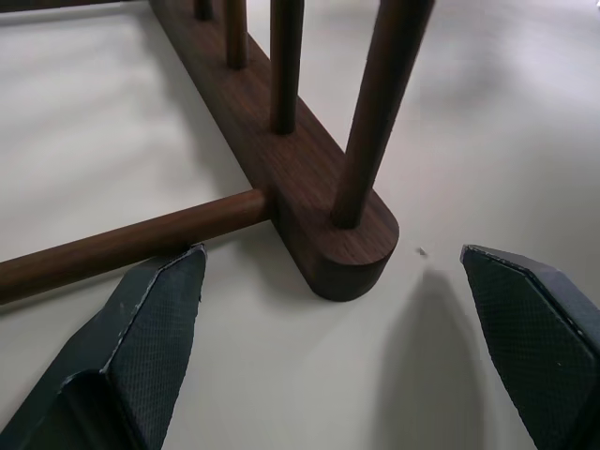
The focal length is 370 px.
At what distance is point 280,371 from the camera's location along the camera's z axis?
8.8cm

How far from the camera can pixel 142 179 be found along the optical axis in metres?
0.12

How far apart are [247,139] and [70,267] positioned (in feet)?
0.19

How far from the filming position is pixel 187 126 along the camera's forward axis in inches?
5.50

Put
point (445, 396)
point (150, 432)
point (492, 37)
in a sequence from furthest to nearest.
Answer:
point (492, 37)
point (445, 396)
point (150, 432)

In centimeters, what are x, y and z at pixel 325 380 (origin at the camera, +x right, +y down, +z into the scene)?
(0.6, 3.6, 8.8)

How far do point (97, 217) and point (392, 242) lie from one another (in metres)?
0.09

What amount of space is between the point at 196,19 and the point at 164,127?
5.3 centimetres

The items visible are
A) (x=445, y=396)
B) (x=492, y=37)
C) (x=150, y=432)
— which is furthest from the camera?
(x=492, y=37)

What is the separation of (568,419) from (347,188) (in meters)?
0.06

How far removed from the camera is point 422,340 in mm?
96

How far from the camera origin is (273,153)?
0.10 metres

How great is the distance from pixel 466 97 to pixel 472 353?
0.12m

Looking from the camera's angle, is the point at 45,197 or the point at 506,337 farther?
the point at 45,197

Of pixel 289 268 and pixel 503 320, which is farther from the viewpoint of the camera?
pixel 289 268

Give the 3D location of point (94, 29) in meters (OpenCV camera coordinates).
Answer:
(-0.098, -0.095, 0.176)

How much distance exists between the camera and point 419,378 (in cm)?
9.0

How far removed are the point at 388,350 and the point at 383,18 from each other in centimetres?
7.4

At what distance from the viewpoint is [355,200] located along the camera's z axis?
8.4cm

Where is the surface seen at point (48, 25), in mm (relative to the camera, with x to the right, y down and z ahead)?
(-118, -96, 174)

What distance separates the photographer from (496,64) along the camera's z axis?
190mm

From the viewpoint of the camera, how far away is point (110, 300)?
0.227ft

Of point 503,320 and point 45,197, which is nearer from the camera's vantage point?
point 503,320
